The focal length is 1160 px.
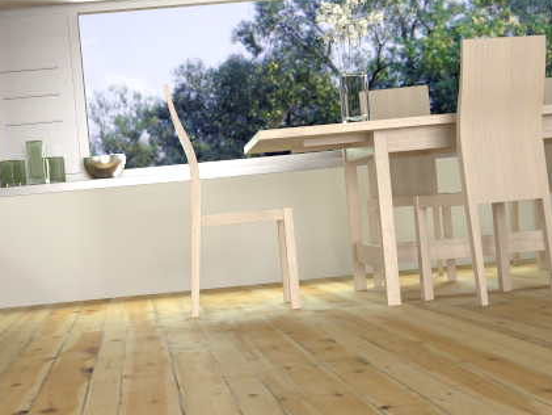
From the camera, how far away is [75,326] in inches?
200

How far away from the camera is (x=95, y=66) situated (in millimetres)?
7115

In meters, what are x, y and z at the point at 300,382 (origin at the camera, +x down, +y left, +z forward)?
(0.45, -0.06, 2.97)

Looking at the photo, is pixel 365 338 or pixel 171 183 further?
pixel 171 183

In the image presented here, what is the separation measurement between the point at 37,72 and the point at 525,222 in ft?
10.0

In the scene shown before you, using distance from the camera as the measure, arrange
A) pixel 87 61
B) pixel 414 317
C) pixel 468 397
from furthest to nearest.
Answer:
pixel 87 61
pixel 414 317
pixel 468 397

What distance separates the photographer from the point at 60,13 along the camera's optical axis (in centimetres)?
703

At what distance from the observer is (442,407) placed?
2481 millimetres

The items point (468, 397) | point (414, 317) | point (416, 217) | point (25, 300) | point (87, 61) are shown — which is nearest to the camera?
point (468, 397)

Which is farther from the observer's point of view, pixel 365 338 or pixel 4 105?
pixel 4 105

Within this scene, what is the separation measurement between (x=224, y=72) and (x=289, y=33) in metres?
0.47

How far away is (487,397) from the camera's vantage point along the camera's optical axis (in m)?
2.56

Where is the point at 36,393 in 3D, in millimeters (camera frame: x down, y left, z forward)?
(511, 661, 3157)

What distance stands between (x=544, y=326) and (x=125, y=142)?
3.92 metres

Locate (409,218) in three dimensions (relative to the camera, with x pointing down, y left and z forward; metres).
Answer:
(0.07, -0.78, 6.92)

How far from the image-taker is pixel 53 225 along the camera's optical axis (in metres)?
6.65

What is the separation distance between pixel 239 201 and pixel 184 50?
1073 millimetres

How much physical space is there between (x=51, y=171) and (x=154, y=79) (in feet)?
2.88

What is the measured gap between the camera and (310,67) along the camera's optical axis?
7.28 metres

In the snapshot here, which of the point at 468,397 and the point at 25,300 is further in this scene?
the point at 25,300

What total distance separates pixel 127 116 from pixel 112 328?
2.57m

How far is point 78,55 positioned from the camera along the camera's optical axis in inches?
278

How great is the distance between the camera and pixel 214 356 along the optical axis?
3639 mm
